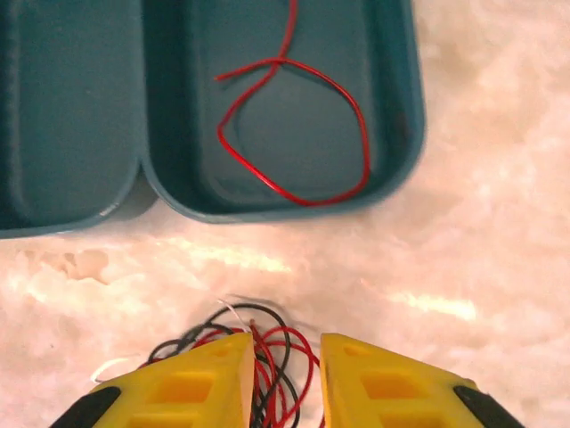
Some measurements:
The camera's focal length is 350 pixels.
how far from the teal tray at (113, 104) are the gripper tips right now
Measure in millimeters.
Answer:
269 millimeters.
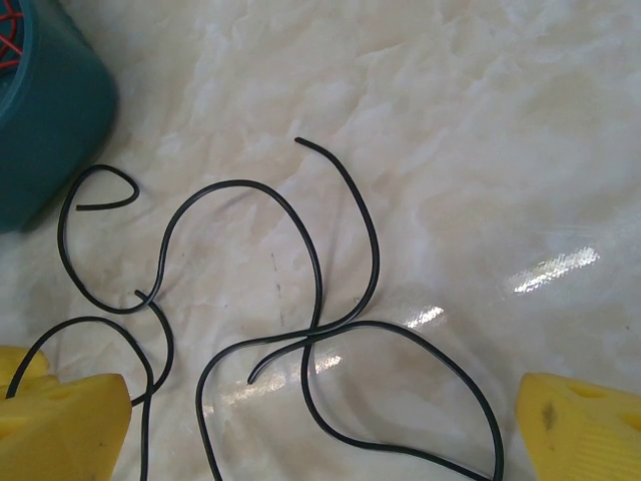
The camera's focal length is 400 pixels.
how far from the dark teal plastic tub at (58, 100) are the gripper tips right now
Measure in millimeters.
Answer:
211 millimeters.
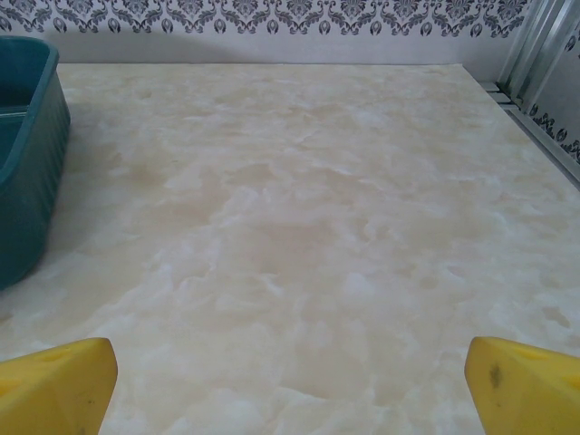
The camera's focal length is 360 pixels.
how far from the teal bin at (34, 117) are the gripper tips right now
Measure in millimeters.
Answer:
211 millimeters.
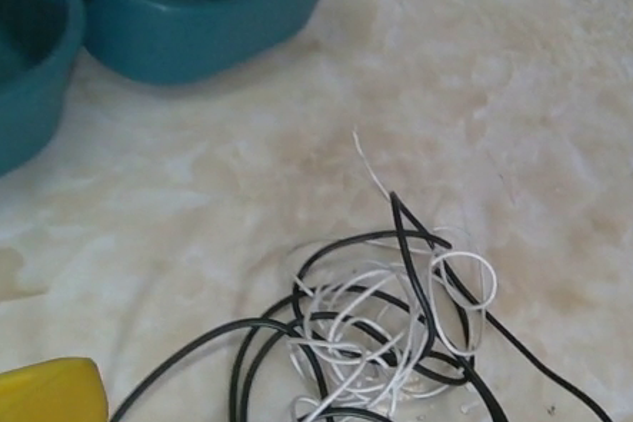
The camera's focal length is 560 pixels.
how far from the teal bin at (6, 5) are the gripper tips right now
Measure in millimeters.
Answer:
259 millimeters.
